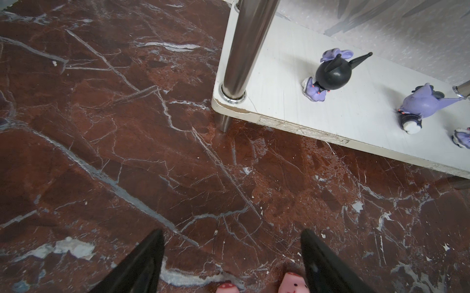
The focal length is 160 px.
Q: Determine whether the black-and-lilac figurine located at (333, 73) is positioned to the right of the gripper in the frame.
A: Yes
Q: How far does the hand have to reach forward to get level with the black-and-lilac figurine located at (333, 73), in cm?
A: 12.6cm.
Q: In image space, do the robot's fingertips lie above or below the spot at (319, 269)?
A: Above.
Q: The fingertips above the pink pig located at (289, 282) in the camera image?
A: Yes.
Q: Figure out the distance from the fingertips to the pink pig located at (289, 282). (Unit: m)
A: About 0.118m.
